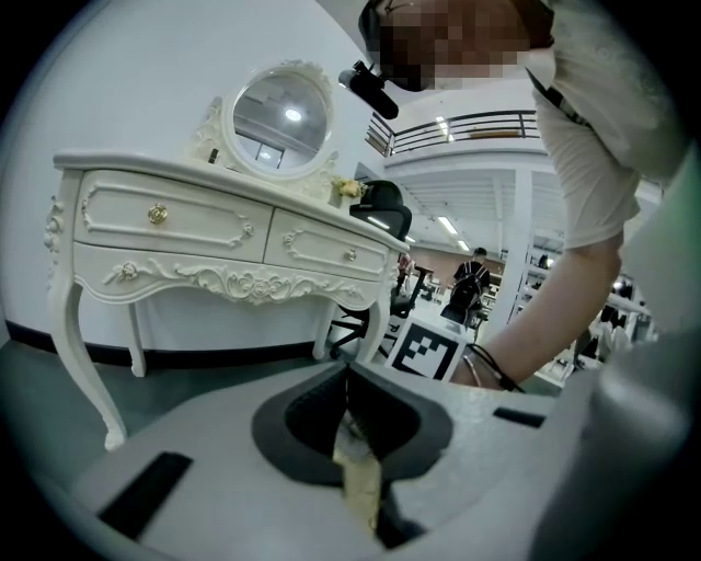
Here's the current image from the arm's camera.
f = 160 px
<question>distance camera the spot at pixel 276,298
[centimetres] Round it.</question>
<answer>35 cm</answer>
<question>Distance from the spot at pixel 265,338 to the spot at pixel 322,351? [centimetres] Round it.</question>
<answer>36 cm</answer>
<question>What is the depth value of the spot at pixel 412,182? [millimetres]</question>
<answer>2838 mm</answer>
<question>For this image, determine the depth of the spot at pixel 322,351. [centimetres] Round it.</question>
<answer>97 cm</answer>
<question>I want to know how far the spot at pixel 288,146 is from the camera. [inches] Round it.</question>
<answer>24 in</answer>
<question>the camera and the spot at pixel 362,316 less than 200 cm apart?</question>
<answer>yep</answer>
